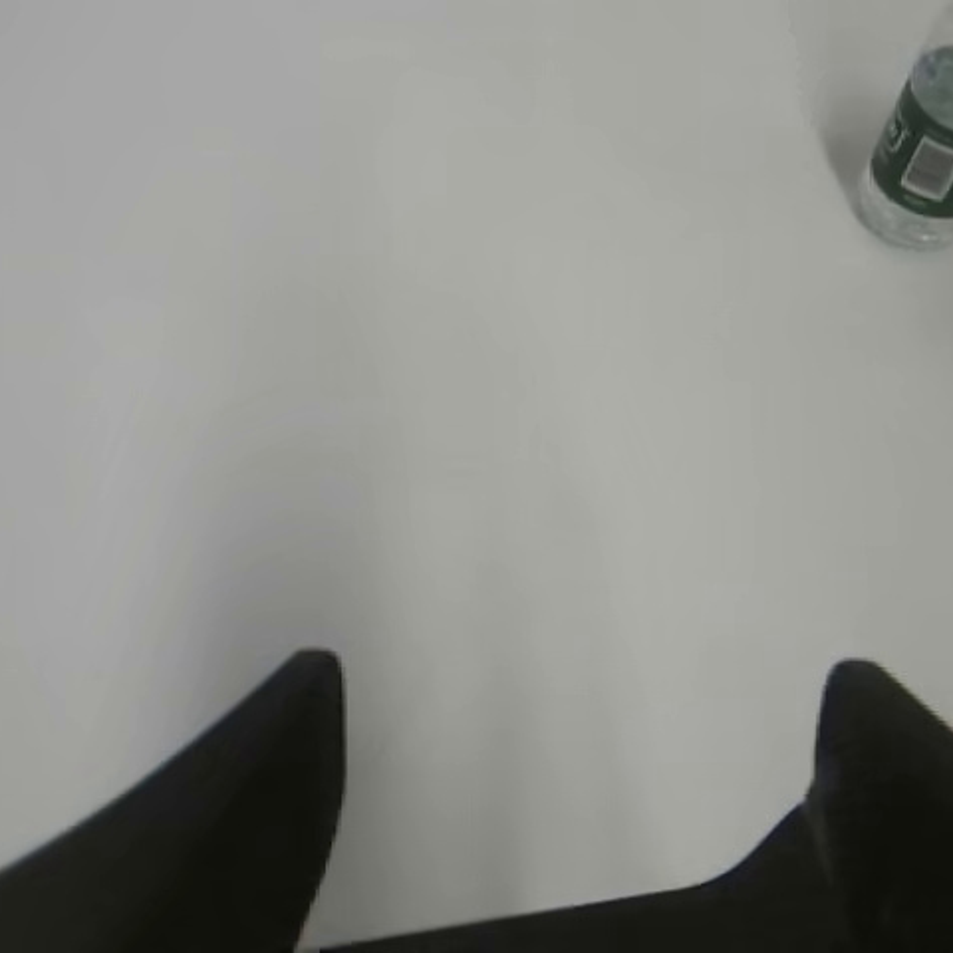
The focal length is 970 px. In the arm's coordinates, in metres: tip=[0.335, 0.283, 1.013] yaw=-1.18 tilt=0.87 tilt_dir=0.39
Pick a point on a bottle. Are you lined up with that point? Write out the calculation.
Bottle: pixel (952, 130)
Spot straight below the gripper: (578, 883)
Gap right in the picture: about 0.157 m
Gap up in the picture: about 0.288 m
Picture right, in the arm's axes = (cos(yaw), sin(yaw)) = (cos(-1.18), sin(-1.18)) = (0.381, -0.925)
Picture up, in the arm's axes = (-sin(yaw), cos(yaw)) = (0.925, 0.381)
Move = gap right * picture right + gap up * picture up = 0.157 * (0.381, -0.925) + 0.288 * (0.925, 0.381) = (0.326, -0.035) m
Goal = tip + move = (0.335, 0.283) + (0.326, -0.035) = (0.661, 0.248) m
Distance to move = sqrt(0.326^2 + (-0.035)^2) = 0.328 m
Lined up (within 0.02 m)? 0.328 >= 0.02, so no
